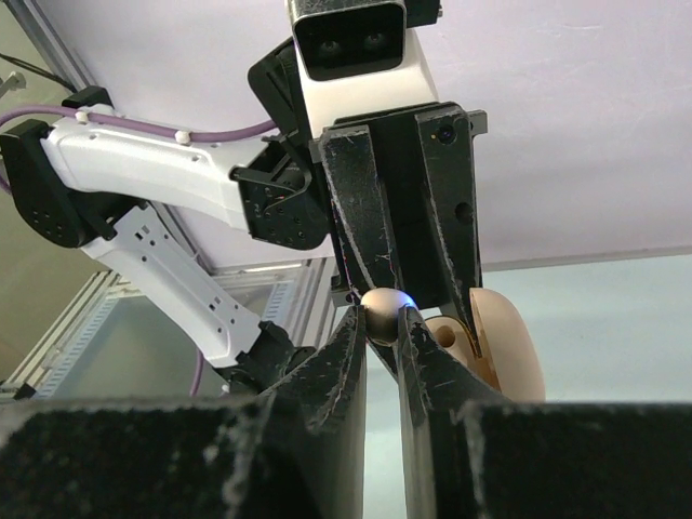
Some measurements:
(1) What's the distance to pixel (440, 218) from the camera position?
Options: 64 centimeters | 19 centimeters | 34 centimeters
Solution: 19 centimeters
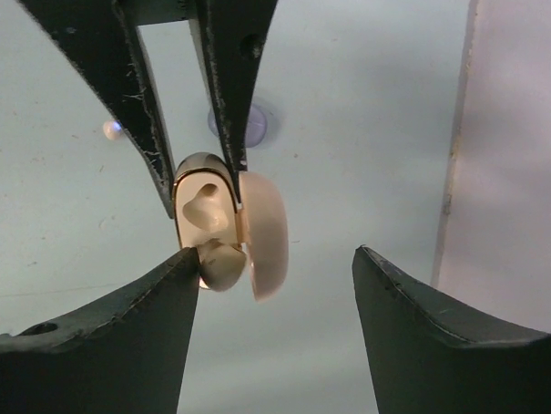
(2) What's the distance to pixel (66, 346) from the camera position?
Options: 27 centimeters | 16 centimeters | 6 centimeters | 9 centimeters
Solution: 6 centimeters
